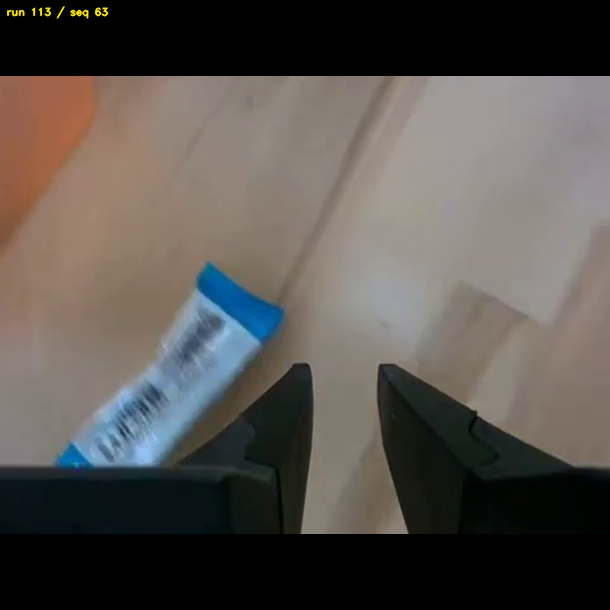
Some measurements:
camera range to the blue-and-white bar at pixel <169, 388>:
5.7 inches
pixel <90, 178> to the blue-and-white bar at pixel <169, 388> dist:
3.4 inches
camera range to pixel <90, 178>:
6.2 inches
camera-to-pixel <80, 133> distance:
6.2 inches
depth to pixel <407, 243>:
6.3 inches
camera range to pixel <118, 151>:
6.2 inches
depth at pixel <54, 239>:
6.1 inches
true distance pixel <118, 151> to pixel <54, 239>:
1.6 inches
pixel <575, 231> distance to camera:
6.4 inches
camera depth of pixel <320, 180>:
6.3 inches
